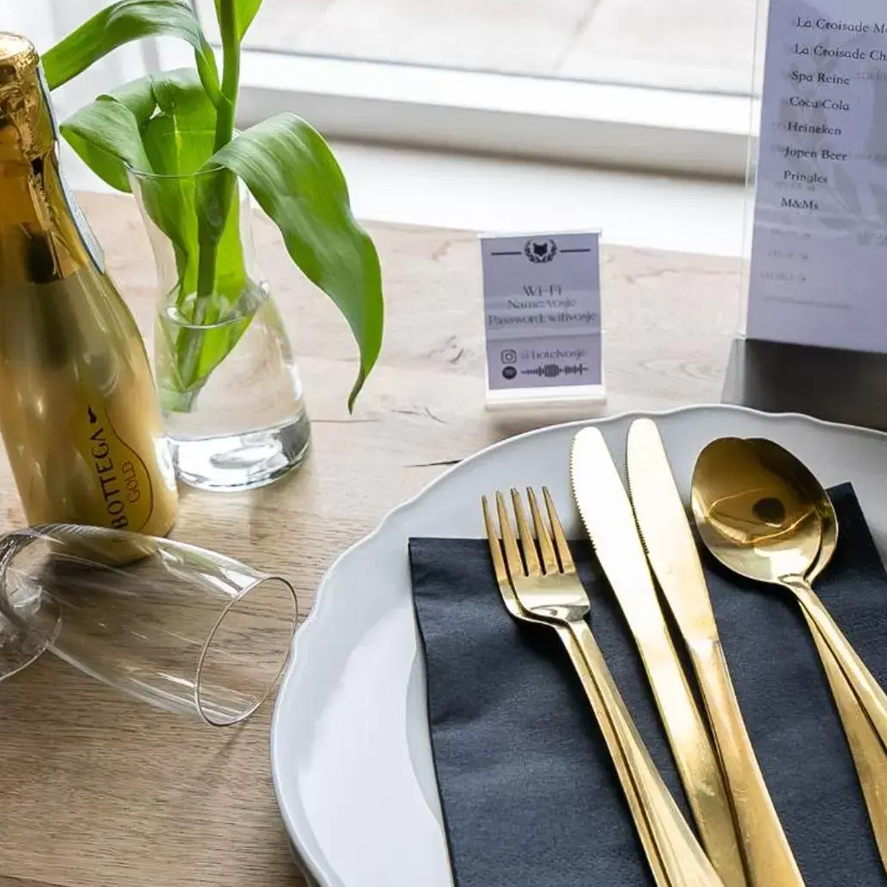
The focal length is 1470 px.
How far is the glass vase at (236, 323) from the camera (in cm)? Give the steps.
Edge pixels: (186, 174), (249, 488)
True size ~ 15.9 cm
Apparent size = sqrt((249 - 186)**2 + (488 - 174)**2) = 320 px
Distance from the camera = focal length * true size / apparent size = 1470 * 15.9 / 320 = 73.0 cm
